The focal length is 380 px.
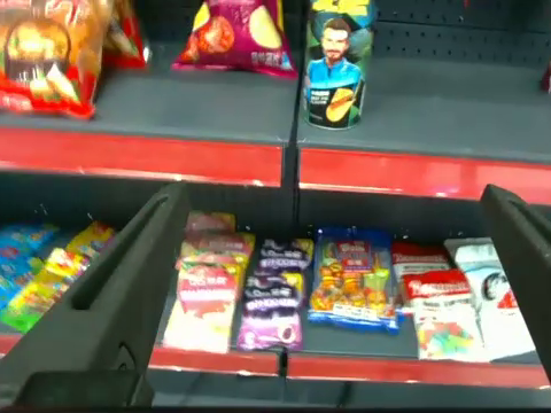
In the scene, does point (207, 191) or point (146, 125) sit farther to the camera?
point (207, 191)

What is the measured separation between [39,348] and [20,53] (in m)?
0.454

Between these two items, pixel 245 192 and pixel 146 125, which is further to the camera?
pixel 245 192

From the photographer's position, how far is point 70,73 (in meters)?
0.422

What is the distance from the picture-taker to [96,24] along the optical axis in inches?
18.26

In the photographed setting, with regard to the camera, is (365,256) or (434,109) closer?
(434,109)

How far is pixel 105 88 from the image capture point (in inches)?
18.96

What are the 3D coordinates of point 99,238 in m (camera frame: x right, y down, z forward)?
(-0.367, 0.067, 0.830)

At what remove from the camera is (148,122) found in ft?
1.346

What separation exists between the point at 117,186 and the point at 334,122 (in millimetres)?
601

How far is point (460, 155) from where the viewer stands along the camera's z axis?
1.198ft

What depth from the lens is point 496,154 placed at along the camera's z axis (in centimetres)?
36.5

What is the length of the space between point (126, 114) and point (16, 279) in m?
0.537

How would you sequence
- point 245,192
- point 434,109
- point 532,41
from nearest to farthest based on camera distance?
point 434,109, point 532,41, point 245,192

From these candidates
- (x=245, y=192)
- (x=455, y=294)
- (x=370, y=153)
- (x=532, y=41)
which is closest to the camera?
(x=370, y=153)

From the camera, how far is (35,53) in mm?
420

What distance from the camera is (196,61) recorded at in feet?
1.739

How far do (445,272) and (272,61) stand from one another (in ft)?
1.674

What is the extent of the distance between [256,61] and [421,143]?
0.258 m

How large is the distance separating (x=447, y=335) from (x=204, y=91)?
56.5 cm

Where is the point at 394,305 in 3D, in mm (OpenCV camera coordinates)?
(220, 184, 683)

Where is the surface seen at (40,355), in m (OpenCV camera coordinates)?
(-0.042, 0.027, 0.072)

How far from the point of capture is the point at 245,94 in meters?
0.476
